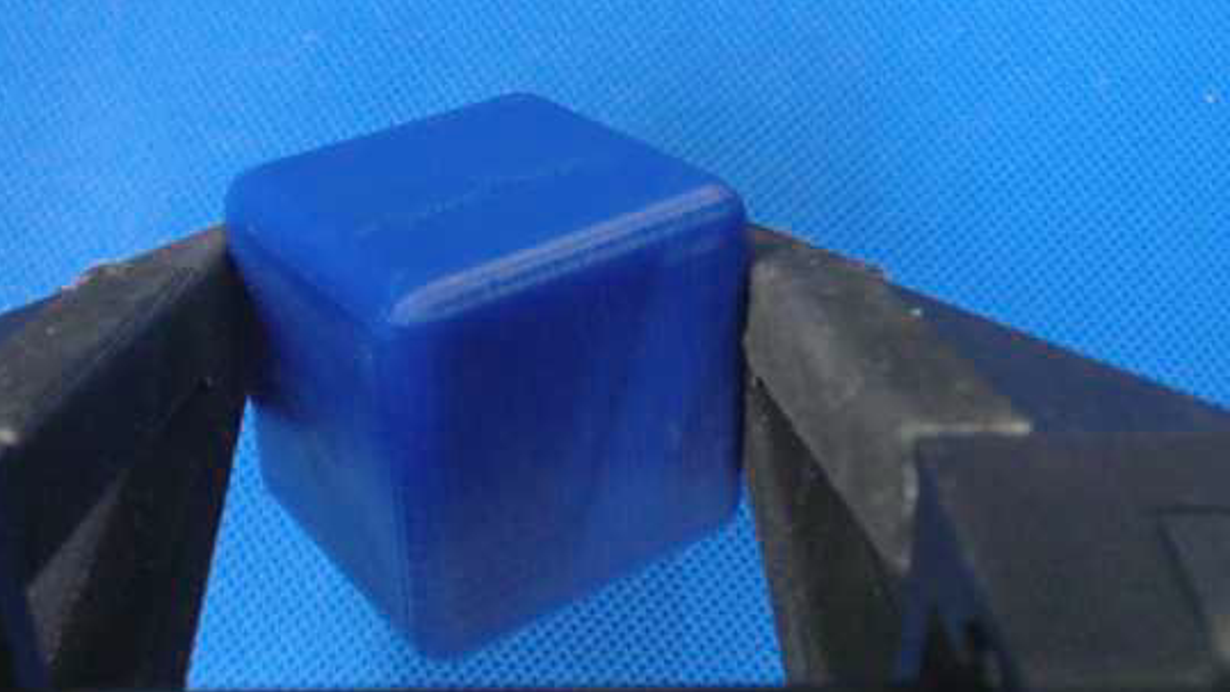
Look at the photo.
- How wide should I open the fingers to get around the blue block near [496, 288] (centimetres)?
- About 4.9 cm
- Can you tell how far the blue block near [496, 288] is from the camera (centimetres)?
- About 12.0 cm
